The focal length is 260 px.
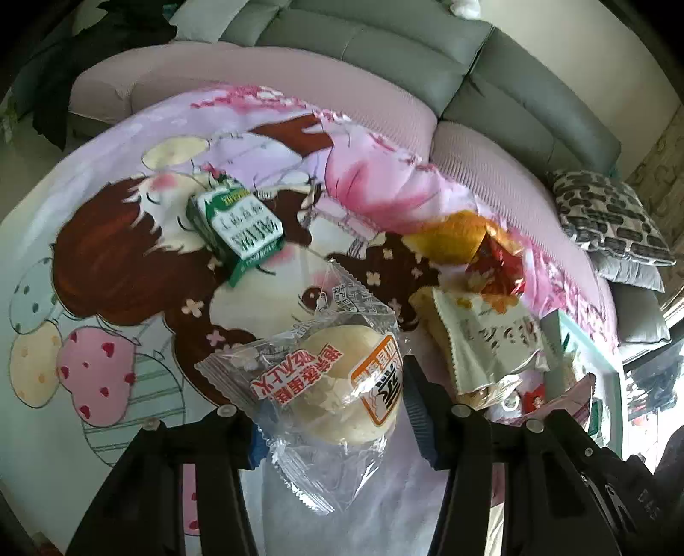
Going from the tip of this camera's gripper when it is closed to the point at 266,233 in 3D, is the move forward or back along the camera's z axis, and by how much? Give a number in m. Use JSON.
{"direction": "forward", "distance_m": 0.030}

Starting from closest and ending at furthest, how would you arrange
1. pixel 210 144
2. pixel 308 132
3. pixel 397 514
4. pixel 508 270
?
pixel 397 514, pixel 508 270, pixel 210 144, pixel 308 132

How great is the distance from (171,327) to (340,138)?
0.269 meters

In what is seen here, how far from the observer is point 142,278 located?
13.3 centimetres

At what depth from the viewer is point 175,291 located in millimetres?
139

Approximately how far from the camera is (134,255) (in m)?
0.135

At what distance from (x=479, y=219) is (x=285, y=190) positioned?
0.549 feet

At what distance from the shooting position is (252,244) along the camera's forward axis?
0.153 m

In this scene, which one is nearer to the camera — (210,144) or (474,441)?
(474,441)

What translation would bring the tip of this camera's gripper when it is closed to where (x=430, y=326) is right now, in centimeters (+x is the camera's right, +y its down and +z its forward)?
(6.4, -1.3, 4.7)

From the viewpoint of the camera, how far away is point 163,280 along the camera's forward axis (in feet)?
0.455

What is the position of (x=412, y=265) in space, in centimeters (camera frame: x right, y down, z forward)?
(6.0, -2.4, 21.5)

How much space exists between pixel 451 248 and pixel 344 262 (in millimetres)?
92

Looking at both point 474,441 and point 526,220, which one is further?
point 526,220

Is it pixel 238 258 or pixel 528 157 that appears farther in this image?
pixel 528 157

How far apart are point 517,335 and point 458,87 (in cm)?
94.8

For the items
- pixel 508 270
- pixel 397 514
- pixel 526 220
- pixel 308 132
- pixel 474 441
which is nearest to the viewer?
pixel 474 441

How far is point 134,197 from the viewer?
15.0 centimetres

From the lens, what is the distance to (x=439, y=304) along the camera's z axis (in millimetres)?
146

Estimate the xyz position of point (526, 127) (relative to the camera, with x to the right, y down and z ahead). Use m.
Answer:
(0.659, -0.593, 0.611)

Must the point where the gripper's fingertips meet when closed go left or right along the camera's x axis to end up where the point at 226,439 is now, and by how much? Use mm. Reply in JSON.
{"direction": "left", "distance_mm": 34}

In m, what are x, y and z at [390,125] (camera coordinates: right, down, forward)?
(0.094, -0.316, 0.413)

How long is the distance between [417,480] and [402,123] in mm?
569

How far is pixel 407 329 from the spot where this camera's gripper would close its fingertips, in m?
0.073

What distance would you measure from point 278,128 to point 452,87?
80.0cm

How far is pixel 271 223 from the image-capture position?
16.5 cm

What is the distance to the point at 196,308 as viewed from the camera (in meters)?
0.140
